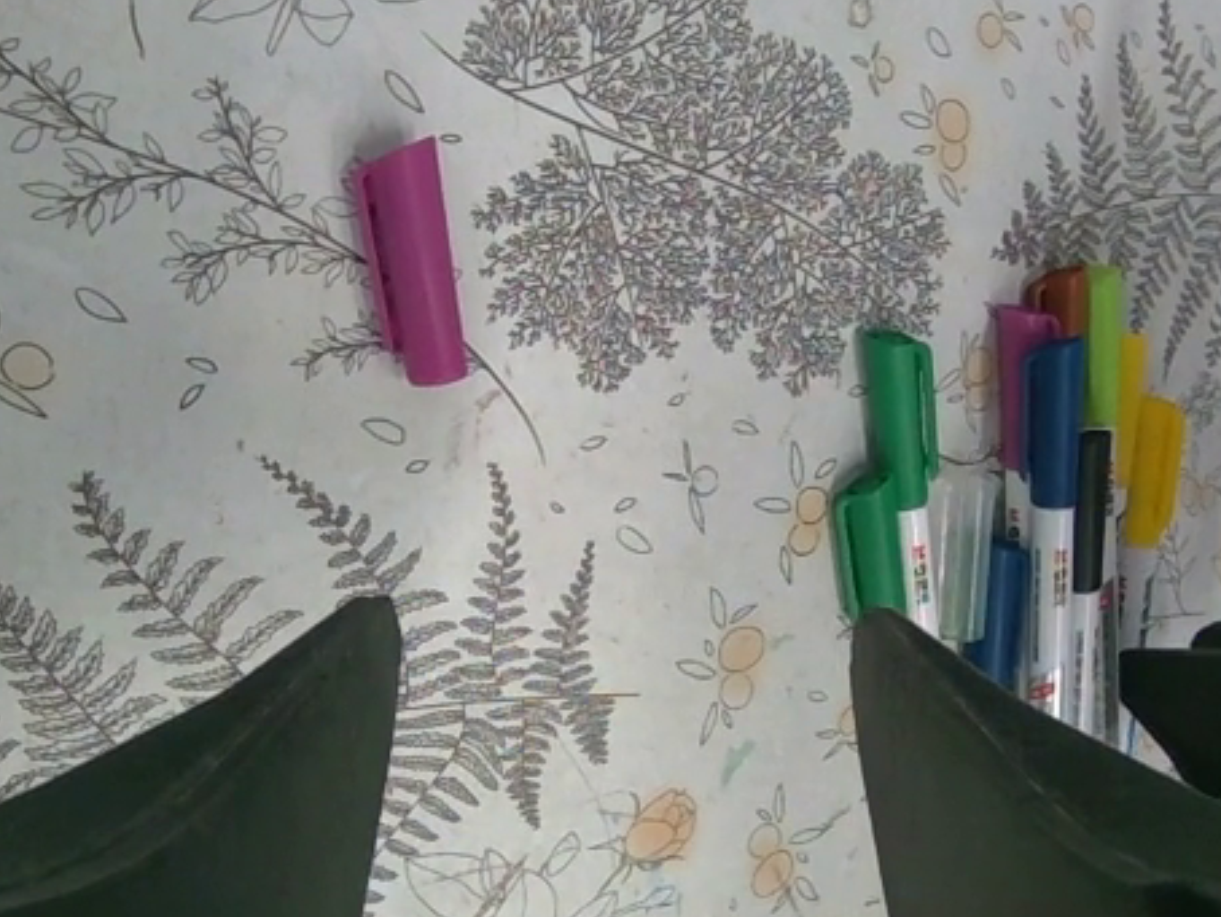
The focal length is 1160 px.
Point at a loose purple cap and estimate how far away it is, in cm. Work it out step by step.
Position in the image: (410, 262)
Opposite edges: (392, 151), (426, 385)
Apparent size = √((426 − 392)² + (385 − 151)²) = 236 px
True size ≈ 4.0 cm
Depth = focal length × true size ÷ apparent size = 1160 × 4.0 ÷ 236 = 19.7 cm
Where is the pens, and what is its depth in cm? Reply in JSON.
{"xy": [1009, 496], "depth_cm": 29.9}
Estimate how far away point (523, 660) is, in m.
0.233
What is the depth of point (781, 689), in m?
0.271
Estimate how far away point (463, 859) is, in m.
0.233
